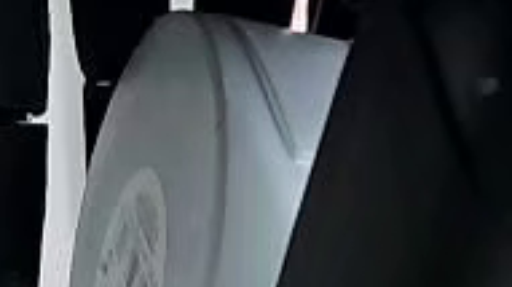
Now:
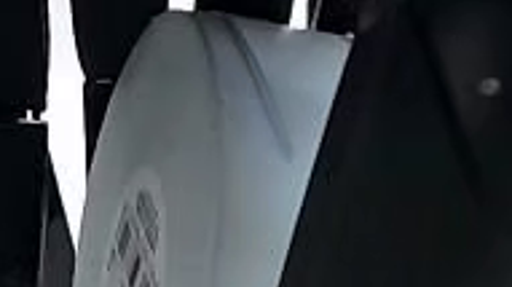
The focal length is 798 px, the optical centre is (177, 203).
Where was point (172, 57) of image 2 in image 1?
on the gripper
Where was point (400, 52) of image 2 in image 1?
on the gripper
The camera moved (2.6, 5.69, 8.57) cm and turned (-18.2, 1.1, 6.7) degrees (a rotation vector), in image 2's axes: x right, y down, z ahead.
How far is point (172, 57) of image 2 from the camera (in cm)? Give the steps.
In image 1: it moves with the camera, so can't triangulate
Depth ≈ 9.9 cm
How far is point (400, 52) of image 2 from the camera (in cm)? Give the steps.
In image 1: it moves with the camera, so can't triangulate
Depth ≈ 5.1 cm
